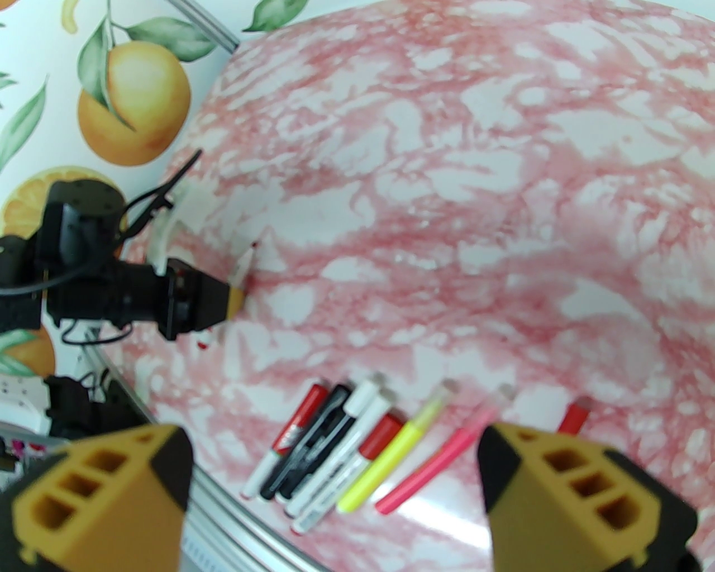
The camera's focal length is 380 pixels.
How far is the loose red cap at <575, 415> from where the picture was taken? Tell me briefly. Depth: 189 mm.
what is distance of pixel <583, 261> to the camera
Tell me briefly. Approximately 226 mm.
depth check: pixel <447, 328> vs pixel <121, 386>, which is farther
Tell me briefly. Pixel <121, 386> is farther.
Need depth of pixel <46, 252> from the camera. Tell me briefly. Roughly 214 mm.
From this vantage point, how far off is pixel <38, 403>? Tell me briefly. 309 mm, roughly.
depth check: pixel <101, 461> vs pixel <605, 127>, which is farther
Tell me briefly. I'd go with pixel <605, 127>.
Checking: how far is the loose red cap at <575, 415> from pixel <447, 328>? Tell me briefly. That's roughly 121 mm.
